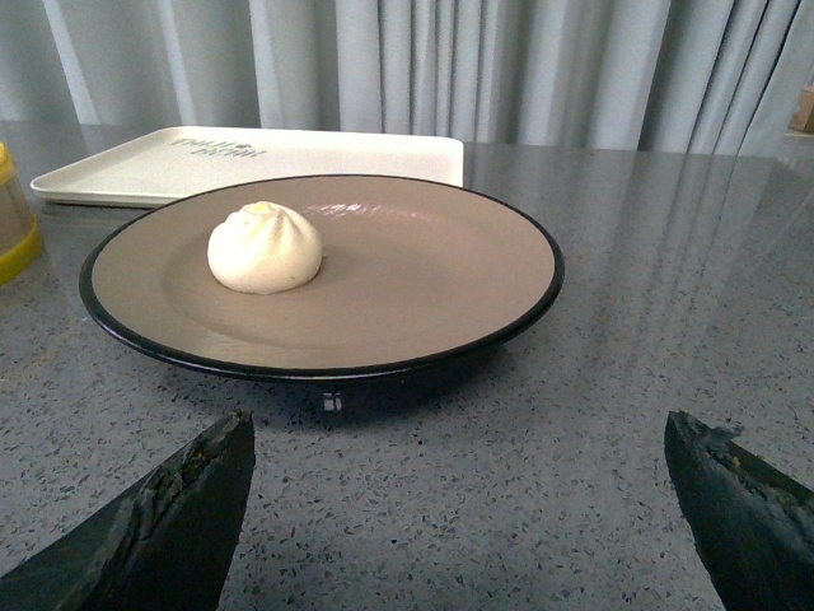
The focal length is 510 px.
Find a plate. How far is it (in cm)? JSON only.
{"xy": [420, 275], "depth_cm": 28.0}
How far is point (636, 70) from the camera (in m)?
0.616
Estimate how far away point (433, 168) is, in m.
0.550
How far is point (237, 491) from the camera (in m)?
0.090
